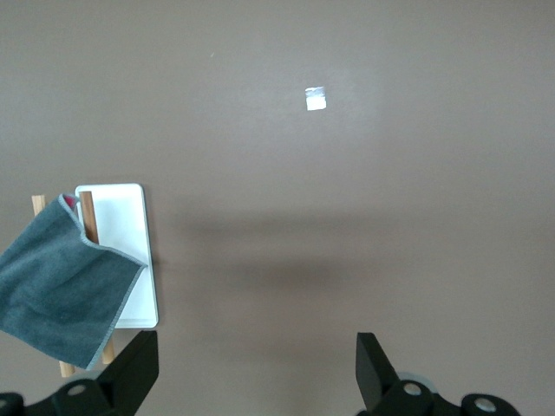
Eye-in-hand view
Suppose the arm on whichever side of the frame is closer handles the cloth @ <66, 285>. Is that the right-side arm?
No.

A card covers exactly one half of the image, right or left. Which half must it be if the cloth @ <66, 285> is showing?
Right.

